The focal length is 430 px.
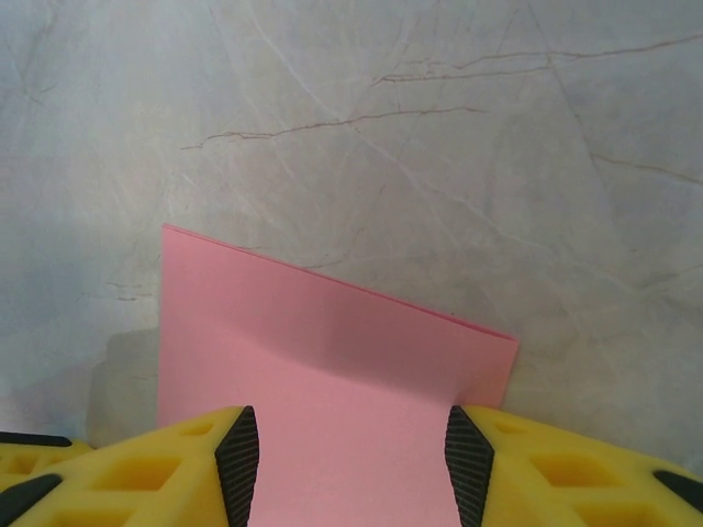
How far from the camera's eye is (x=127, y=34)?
0.354 feet

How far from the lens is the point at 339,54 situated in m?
0.09

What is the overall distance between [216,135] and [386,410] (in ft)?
0.25

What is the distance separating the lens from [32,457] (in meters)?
0.15

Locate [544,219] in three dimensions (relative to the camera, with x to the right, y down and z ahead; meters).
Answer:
(0.035, -0.008, 0.075)

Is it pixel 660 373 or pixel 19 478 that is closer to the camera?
pixel 660 373

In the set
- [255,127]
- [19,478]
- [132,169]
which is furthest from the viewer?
[19,478]

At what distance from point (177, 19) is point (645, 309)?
0.11 m

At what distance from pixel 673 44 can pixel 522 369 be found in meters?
0.06

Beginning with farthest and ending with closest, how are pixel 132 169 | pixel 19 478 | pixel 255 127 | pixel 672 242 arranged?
pixel 19 478, pixel 132 169, pixel 255 127, pixel 672 242

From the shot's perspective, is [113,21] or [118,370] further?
[118,370]

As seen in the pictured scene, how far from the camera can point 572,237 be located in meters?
0.07

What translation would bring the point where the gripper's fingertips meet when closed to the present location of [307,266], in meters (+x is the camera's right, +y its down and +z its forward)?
(-0.011, -0.035, 0.007)

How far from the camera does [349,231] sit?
93 mm

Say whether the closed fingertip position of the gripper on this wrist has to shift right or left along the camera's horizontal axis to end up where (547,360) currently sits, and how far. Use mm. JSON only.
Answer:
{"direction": "right", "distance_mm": 36}

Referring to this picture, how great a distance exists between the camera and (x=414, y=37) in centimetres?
7.8

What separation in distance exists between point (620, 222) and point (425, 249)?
0.03m

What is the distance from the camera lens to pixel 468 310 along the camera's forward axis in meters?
0.09

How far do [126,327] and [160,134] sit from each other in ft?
0.21

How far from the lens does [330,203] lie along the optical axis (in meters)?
0.09

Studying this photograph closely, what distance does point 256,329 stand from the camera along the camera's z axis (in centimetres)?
11.1

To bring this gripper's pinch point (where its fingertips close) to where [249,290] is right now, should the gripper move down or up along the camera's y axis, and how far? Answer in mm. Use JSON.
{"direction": "up", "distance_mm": 29}

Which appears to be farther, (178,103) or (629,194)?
(178,103)

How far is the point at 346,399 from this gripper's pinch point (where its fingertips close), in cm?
1.1

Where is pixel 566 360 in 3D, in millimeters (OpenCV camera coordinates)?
(41, 18, 79)

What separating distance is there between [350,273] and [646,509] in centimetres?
6.2

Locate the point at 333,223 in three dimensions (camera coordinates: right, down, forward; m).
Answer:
(-0.003, -0.009, 0.094)
